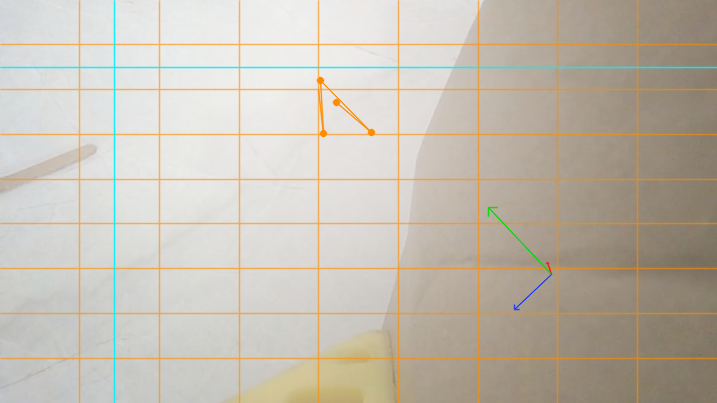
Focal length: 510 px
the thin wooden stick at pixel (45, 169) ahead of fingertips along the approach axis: 6.3cm
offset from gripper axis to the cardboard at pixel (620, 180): right by 2.0cm, up by 4.9cm
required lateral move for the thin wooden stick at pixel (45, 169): left
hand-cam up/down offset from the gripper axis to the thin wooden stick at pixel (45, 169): up by 0.8cm
